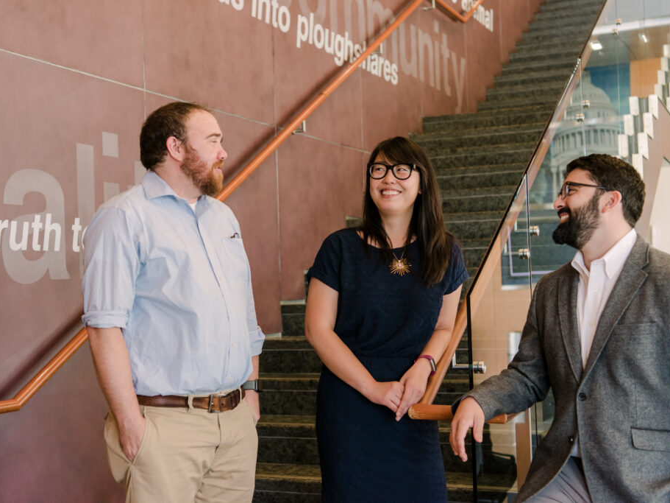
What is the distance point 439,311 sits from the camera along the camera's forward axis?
246 cm

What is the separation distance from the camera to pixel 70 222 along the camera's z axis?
3.48m

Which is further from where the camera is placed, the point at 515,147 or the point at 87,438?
the point at 515,147

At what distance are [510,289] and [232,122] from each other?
2268mm

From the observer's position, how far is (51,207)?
11.1ft

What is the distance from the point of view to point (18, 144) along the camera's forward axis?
327 cm

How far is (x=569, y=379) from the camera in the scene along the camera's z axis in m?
2.08

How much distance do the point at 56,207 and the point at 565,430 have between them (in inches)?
90.8

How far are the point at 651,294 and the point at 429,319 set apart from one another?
675 mm

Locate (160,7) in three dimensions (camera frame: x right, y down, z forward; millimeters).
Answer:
(-898, -1255, 4170)

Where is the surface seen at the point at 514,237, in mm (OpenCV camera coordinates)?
(728, -57, 3299)

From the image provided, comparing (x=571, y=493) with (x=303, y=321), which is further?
(x=303, y=321)

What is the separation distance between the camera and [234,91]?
4.81 meters

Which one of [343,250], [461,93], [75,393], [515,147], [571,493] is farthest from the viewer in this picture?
[461,93]

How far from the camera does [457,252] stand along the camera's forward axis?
252 centimetres

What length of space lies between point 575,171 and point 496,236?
821 mm

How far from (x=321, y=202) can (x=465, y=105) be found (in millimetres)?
3190

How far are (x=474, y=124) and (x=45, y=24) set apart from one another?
14.9 ft

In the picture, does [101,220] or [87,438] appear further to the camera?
[87,438]

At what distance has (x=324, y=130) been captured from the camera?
582cm

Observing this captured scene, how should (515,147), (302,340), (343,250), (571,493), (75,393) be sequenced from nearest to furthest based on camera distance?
(571,493) < (343,250) < (75,393) < (302,340) < (515,147)

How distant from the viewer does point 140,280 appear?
7.12 ft

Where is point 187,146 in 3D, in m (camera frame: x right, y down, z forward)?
(-0.42, -0.30, 2.32)
